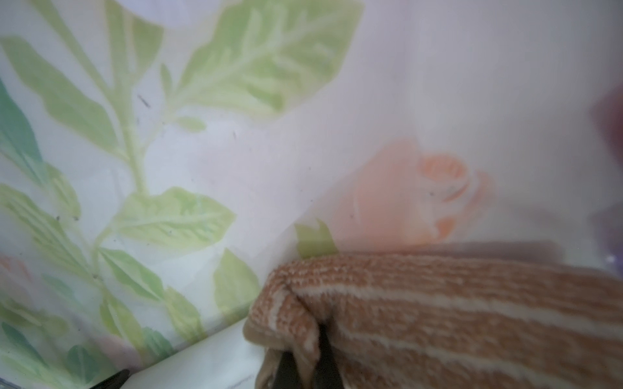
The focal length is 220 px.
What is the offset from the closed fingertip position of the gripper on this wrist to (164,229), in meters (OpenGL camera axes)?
(-0.064, 0.038, -0.002)

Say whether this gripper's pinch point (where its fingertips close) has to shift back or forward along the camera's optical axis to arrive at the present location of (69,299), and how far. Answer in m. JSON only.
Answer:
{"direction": "forward", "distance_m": 0.041}

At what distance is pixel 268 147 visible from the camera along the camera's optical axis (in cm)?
7.3

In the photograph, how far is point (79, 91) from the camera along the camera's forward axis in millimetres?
79

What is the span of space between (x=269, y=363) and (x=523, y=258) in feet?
0.303

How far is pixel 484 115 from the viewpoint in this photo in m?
0.058

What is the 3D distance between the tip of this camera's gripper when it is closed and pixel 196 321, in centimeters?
6.5

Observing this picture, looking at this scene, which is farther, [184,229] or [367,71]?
[184,229]

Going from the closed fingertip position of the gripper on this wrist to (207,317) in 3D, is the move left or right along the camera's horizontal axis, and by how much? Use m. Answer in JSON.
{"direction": "left", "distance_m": 0.053}

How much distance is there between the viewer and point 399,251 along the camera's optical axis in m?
0.078

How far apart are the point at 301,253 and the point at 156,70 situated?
77 millimetres

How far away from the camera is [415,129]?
62mm

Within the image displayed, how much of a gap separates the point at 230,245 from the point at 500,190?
3.77 inches

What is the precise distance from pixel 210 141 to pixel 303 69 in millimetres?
39

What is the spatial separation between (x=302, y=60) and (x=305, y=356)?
0.083 m

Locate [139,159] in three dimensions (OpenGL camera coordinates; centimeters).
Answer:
(-6.6, 1.5, -8.6)

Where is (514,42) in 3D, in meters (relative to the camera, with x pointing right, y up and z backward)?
(0.049, 0.034, -0.051)

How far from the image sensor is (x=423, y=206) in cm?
7.0

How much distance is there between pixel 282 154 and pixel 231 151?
1.9cm

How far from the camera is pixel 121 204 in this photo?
0.317 ft

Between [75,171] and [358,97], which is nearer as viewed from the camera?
[358,97]

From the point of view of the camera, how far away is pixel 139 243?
4.11 inches

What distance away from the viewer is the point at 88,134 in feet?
0.281

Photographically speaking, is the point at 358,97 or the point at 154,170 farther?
the point at 154,170

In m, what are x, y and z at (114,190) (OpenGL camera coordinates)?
(-0.083, 0.004, -0.094)
